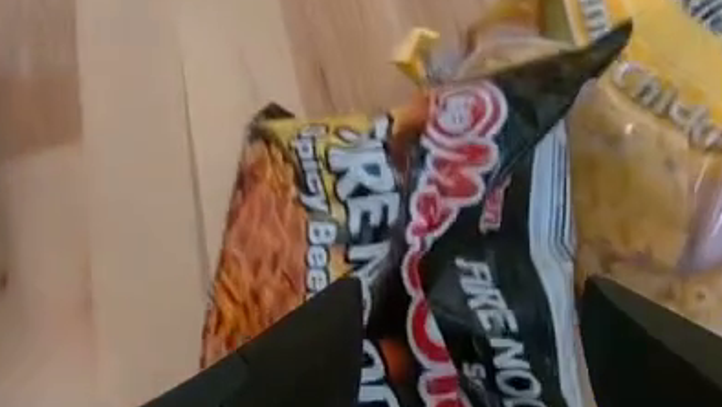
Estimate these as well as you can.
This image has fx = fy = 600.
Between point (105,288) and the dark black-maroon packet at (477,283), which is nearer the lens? dark black-maroon packet at (477,283)
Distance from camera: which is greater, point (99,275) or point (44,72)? point (44,72)
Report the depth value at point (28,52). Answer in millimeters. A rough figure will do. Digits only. 269
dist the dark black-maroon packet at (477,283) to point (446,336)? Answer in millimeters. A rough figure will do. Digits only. 13
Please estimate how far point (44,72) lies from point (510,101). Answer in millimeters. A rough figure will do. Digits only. 213
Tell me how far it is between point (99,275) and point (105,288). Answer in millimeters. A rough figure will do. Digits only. 6
